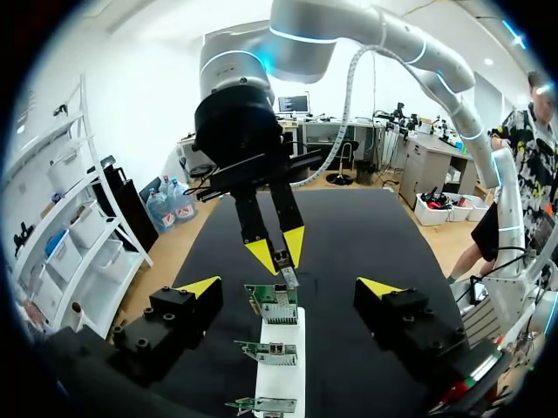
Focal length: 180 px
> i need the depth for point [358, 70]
2.041 metres.
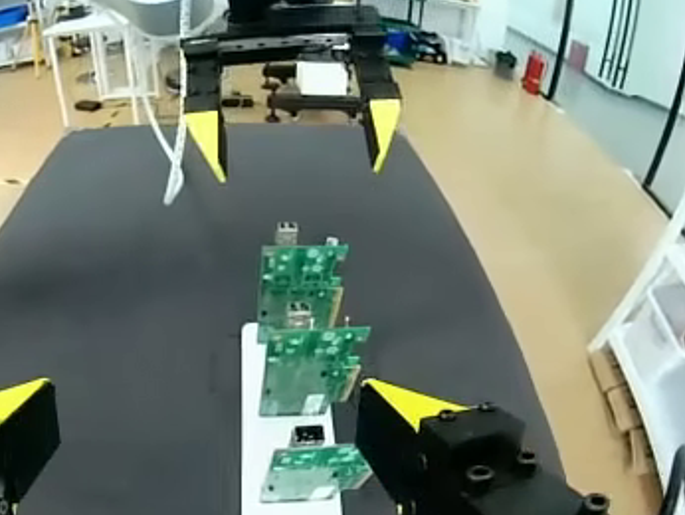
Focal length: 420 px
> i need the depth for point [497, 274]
1.722 metres.
